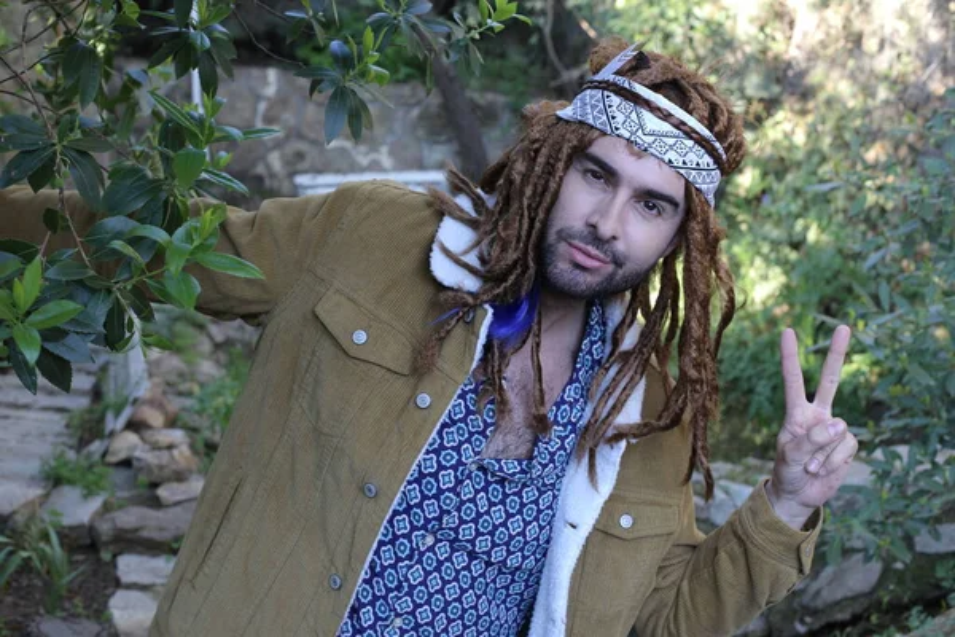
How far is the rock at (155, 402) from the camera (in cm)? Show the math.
Edge pixels: (130, 414), (177, 414)
Actual span ≈ 19.0 cm
Span in the image = 177 - 130 = 47 px
Focal length ≈ 1310 px
Distance from the camera = focal length · actual span / span in the image = 1310 · 19.0 / 47 = 529.6 cm
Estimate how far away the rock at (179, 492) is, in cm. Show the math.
Edge pixels: (155, 495), (204, 481)
Actual span ≈ 18.5 cm
Span in the image = √((204 - 155)² + (495 - 481)²) = 51 px
Distance from the camera = focal length · actual span / span in the image = 1310 · 18.5 / 51 = 475.2 cm
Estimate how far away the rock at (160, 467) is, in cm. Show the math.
Edge pixels: (132, 468), (198, 460)
Actual span ≈ 24.6 cm
Span in the image = √((198 - 132)² + (468 - 460)²) = 66 px
Distance from the camera = focal length · actual span / span in the image = 1310 · 24.6 / 66 = 488.3 cm
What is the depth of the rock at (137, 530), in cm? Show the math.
Edge pixels: (91, 532), (189, 525)
Actual span ≈ 33.8 cm
Span in the image = √((189 - 91)² + (532 - 525)²) = 98 px
Distance from the camera = focal length · actual span / span in the image = 1310 · 33.8 / 98 = 451.8 cm
